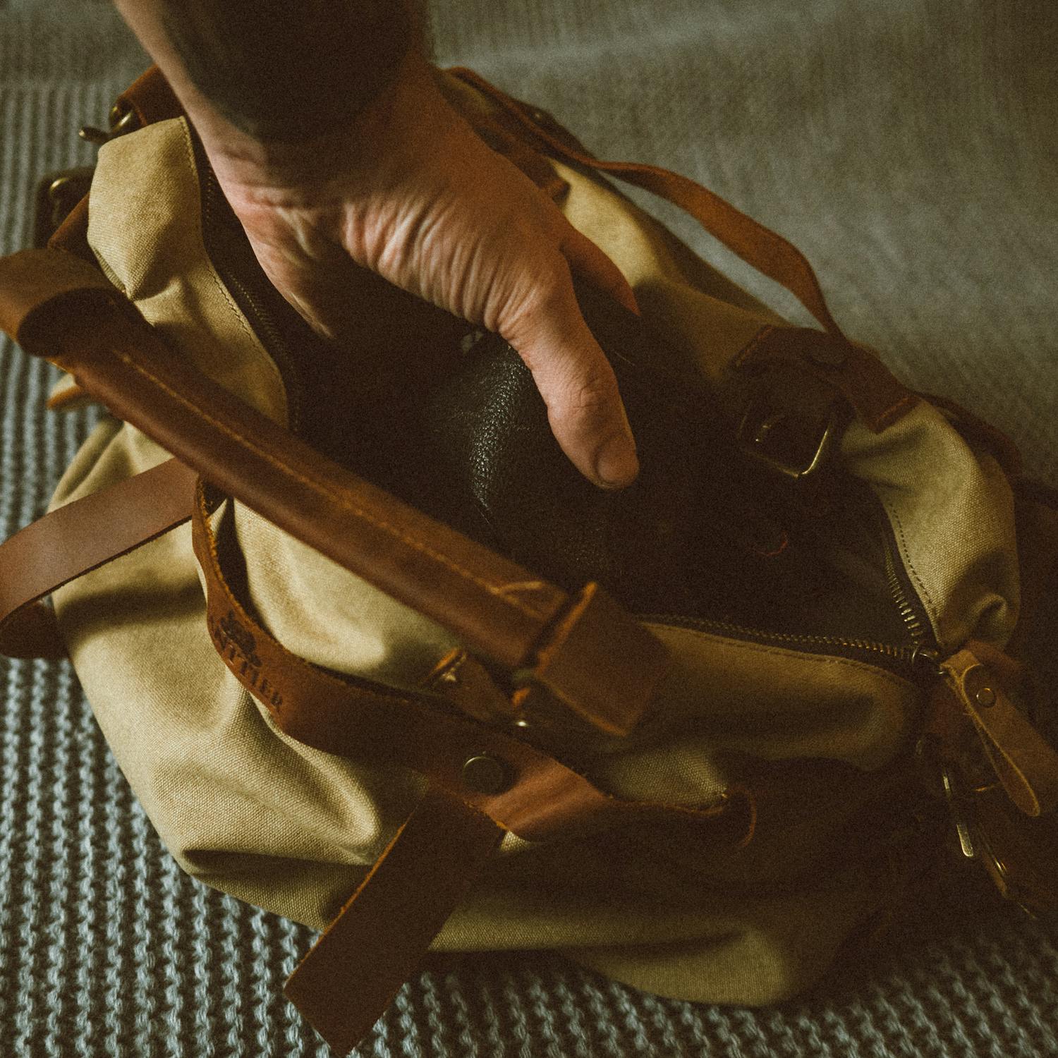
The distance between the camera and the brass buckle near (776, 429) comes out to 17.9 in.
